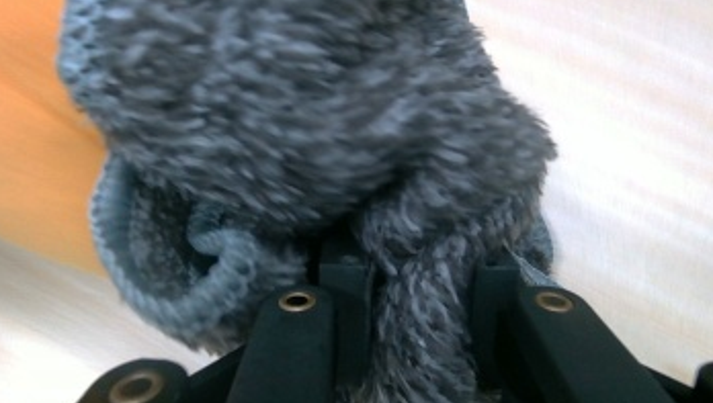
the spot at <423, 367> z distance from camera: 75 millimetres
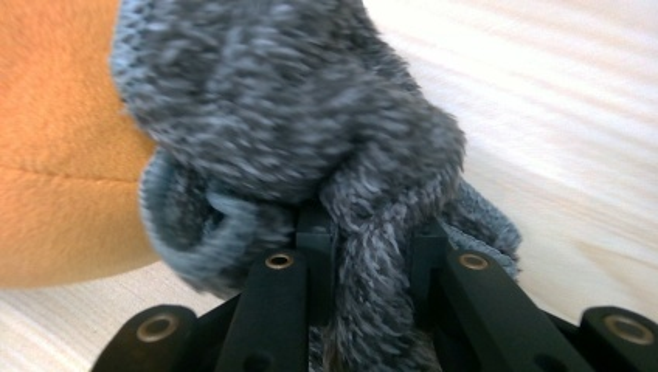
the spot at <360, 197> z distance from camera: 77 millimetres
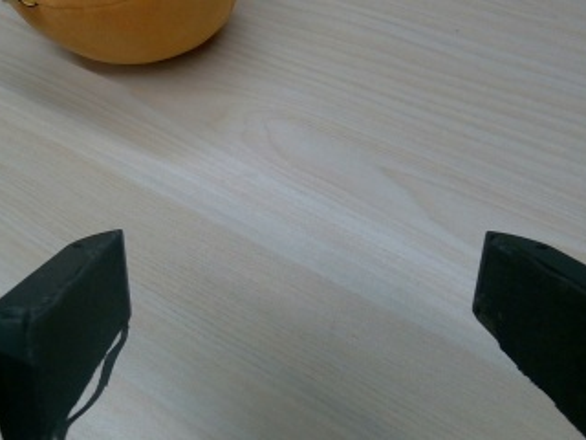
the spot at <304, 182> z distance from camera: 211 millimetres
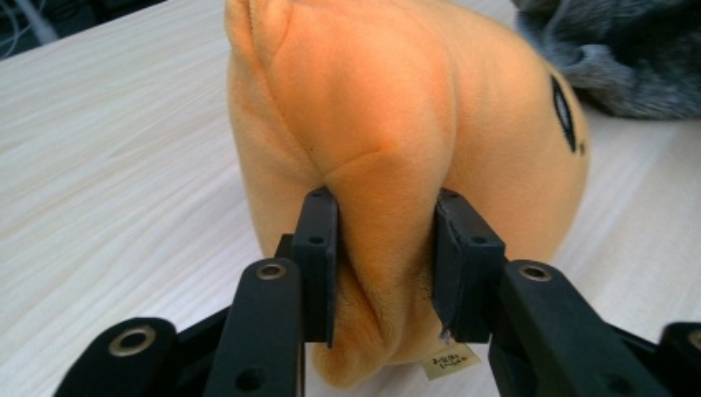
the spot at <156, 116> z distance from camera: 247 millimetres
